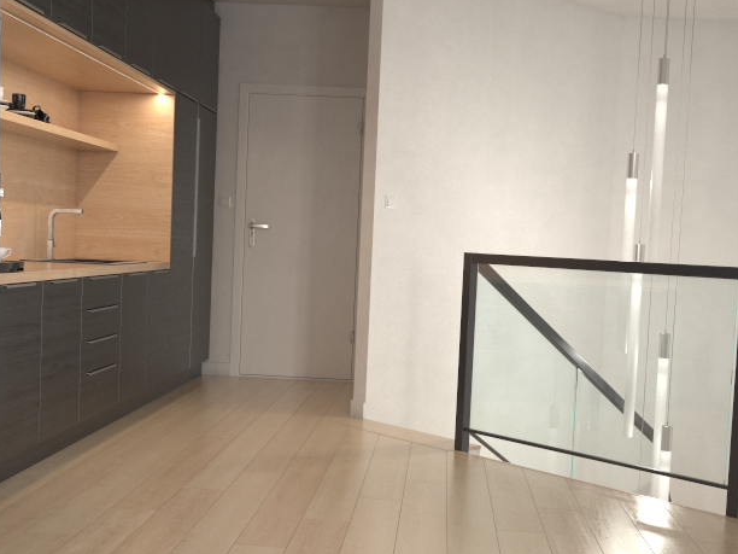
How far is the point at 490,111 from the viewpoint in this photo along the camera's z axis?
6.78 meters

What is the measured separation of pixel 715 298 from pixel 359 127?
393cm

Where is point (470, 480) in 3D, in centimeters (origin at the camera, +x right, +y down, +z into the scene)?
(45, 90, 470)

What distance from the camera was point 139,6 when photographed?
19.0 feet

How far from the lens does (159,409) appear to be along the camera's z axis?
6.25 metres

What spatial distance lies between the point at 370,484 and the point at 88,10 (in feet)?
8.28

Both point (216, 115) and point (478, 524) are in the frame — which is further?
point (216, 115)

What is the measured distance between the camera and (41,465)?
4.66 m

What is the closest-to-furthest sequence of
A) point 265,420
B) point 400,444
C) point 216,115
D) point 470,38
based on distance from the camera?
point 400,444 → point 265,420 → point 470,38 → point 216,115

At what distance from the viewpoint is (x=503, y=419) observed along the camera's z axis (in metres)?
5.19

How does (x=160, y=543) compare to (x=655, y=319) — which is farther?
(x=655, y=319)

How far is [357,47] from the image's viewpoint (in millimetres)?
7753

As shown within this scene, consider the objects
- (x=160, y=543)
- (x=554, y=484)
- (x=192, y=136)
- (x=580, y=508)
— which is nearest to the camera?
(x=160, y=543)

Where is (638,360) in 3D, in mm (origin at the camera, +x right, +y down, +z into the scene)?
(1169, 361, 4602)

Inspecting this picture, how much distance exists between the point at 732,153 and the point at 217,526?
5.23 metres

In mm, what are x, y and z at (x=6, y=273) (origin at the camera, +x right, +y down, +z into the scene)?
(-1407, -13, 4192)

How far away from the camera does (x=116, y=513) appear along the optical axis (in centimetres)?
392

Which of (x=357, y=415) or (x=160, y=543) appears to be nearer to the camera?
(x=160, y=543)

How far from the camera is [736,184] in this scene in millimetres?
7596

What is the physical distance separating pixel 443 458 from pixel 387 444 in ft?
1.27

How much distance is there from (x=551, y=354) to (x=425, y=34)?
2337 mm

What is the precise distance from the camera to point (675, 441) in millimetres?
4453

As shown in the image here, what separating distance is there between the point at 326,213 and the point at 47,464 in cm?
354
